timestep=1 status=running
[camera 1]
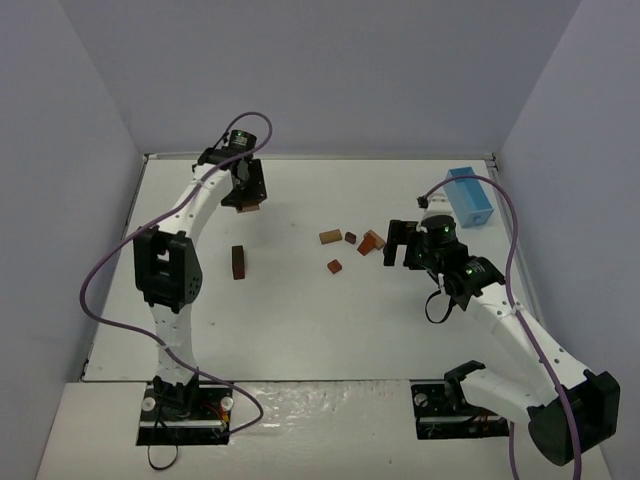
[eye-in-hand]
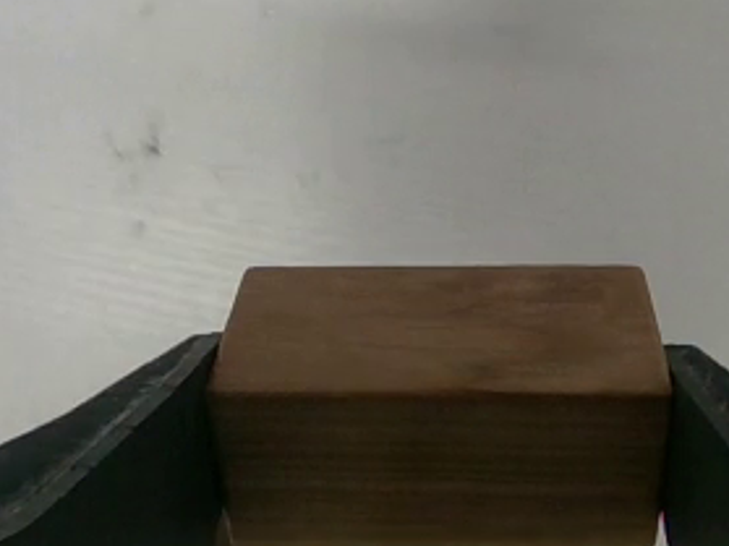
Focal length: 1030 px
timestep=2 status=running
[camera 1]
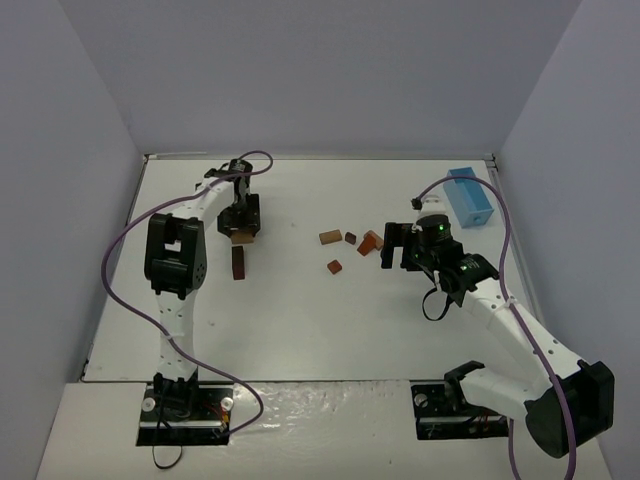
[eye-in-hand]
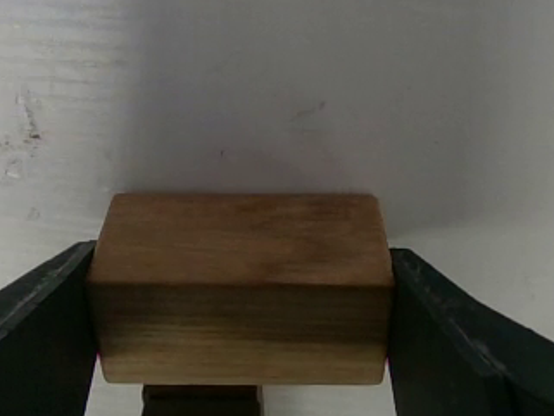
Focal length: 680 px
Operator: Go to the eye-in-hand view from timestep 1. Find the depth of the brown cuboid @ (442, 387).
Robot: roughly 130 mm
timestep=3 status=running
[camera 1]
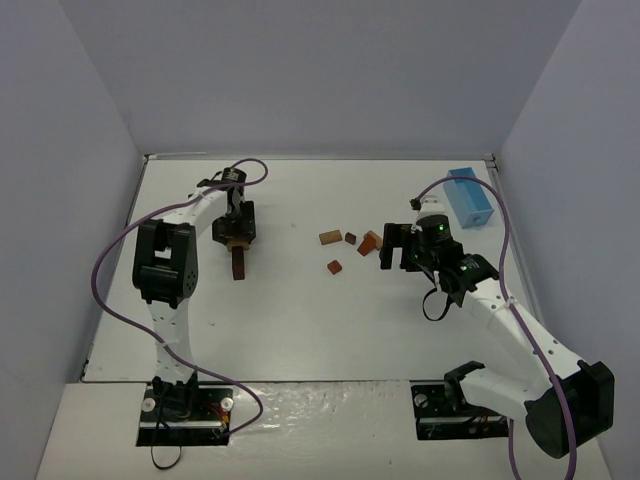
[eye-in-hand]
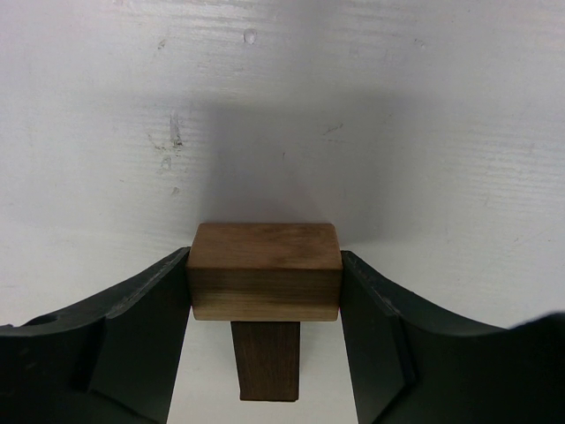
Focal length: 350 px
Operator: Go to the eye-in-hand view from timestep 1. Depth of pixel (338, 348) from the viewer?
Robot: roughly 138 mm
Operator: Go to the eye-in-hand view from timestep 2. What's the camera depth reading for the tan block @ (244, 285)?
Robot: roughly 129 mm
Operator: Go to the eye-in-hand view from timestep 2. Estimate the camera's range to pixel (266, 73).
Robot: roughly 135 mm
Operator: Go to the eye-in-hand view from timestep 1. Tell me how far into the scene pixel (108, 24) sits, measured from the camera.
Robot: roughly 257 mm
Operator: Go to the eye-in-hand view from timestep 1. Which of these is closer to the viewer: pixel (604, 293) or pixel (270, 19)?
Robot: pixel (604, 293)
